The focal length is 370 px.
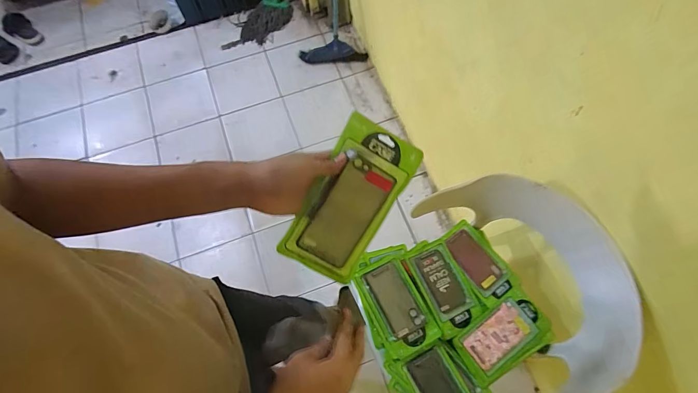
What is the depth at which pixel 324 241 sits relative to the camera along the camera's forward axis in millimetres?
482

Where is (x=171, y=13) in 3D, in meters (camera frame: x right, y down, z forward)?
(-0.824, -0.850, 1.719)

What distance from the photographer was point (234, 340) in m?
0.532

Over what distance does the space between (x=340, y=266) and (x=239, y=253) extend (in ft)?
3.344

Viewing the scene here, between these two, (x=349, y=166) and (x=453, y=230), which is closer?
(x=349, y=166)

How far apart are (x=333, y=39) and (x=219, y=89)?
55.9 cm

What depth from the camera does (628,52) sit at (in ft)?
1.851

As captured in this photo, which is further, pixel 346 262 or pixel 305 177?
pixel 346 262

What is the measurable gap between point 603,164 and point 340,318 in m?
0.576

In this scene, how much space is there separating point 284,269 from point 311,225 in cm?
99.8

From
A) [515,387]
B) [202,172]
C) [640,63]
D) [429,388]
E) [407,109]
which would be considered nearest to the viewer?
[202,172]

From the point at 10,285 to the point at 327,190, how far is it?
31.1 cm

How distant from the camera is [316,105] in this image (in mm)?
1677

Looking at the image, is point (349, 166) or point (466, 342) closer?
point (349, 166)

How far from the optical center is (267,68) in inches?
66.82

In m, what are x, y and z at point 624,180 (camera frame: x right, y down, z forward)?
(0.492, -0.028, 0.661)

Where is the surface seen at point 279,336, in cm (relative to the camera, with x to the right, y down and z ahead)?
(-10.0, 20.1, 53.4)

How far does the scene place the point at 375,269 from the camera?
87.0 cm

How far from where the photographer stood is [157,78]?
5.467 feet

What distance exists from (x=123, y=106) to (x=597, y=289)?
182.9 centimetres

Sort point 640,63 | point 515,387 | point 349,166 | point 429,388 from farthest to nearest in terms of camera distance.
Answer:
point 515,387, point 429,388, point 640,63, point 349,166

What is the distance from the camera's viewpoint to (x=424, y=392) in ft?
2.591

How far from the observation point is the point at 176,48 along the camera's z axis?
1692mm
